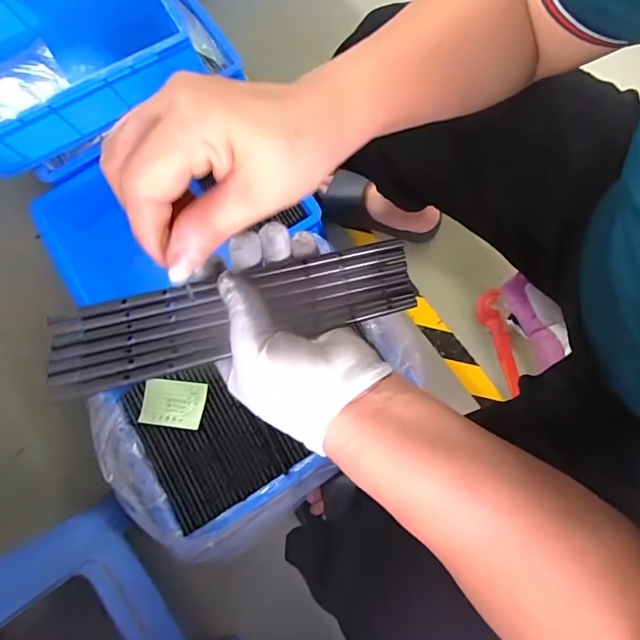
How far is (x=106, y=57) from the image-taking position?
34.35 inches

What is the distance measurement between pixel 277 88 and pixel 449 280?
2.055 feet

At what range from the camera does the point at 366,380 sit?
0.246 metres

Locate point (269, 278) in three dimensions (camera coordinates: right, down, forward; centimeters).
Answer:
(-3.0, -3.1, 29.2)

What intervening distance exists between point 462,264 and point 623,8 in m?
0.580

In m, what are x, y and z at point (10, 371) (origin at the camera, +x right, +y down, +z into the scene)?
(-0.575, 0.085, 0.934)

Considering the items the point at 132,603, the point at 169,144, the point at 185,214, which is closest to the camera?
the point at 169,144

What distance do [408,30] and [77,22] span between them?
86.1 centimetres

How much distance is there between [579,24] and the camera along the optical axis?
0.779 ft

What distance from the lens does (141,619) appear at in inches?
24.66

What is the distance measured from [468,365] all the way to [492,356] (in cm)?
4.6

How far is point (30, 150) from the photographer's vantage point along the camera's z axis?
0.771 m

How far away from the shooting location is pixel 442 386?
736mm

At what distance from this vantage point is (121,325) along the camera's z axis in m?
0.285

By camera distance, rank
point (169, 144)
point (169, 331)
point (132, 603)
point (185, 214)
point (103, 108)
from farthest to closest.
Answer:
point (103, 108)
point (132, 603)
point (169, 331)
point (185, 214)
point (169, 144)

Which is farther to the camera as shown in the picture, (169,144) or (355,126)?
(355,126)

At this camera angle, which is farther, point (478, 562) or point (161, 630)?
point (161, 630)

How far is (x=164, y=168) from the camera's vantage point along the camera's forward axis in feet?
0.628

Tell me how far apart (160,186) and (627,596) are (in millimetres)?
291

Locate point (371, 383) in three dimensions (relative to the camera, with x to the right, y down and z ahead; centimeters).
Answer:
(3.1, 3.3, 24.6)

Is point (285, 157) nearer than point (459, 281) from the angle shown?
Yes

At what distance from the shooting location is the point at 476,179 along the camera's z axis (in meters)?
0.404
